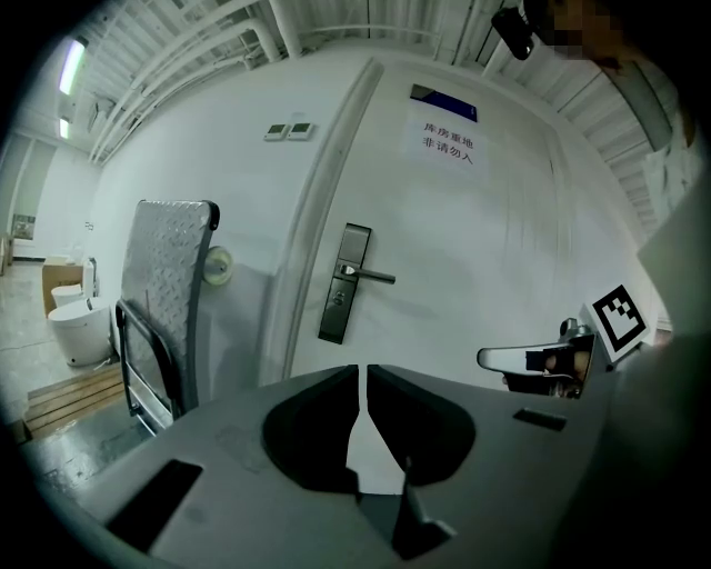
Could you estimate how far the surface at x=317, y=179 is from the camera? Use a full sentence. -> The depth of the surface at x=317, y=179 is 18.0 in.
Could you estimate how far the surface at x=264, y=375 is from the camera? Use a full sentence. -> The depth of the surface at x=264, y=375 is 18.7 in.
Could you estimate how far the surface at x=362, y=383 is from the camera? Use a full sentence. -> The depth of the surface at x=362, y=383 is 17.7 in.
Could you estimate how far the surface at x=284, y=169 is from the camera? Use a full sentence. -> The depth of the surface at x=284, y=169 is 18.9 in.
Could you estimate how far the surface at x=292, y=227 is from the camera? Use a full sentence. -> The depth of the surface at x=292, y=227 is 18.3 in.
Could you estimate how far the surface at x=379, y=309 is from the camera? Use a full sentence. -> The depth of the surface at x=379, y=309 is 17.7 in.
